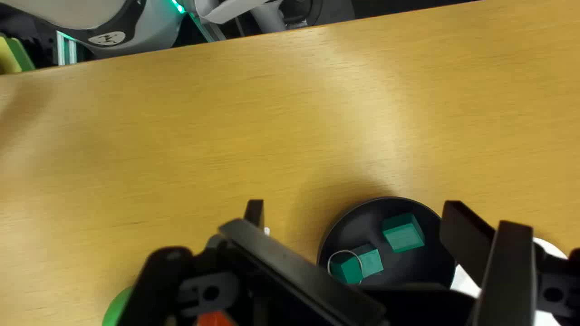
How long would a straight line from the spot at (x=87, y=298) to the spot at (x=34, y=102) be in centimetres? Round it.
25 centimeters
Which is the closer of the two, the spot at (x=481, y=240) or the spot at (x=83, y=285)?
the spot at (x=481, y=240)
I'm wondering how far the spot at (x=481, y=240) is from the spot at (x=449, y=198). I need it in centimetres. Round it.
35 centimeters
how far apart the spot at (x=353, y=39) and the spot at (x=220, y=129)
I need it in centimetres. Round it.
20 centimeters
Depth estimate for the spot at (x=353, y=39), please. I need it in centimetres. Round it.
41 centimeters
